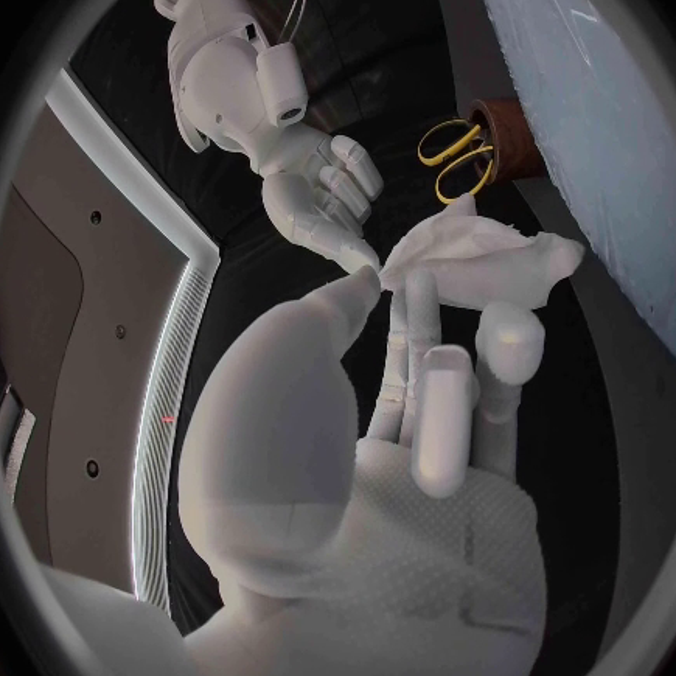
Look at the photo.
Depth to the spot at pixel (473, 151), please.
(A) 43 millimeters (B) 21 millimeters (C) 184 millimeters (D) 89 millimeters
(C) 184 millimeters
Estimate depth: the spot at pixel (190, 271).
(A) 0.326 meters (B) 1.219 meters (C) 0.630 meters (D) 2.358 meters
(B) 1.219 meters
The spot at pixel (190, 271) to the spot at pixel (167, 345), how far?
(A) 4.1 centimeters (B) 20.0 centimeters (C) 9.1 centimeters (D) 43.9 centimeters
(D) 43.9 centimeters
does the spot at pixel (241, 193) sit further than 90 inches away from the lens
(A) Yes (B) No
(B) No
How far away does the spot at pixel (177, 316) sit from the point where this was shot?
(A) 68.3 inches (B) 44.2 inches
(B) 44.2 inches
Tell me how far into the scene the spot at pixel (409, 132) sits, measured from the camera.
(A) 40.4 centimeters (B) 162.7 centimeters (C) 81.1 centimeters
(C) 81.1 centimeters
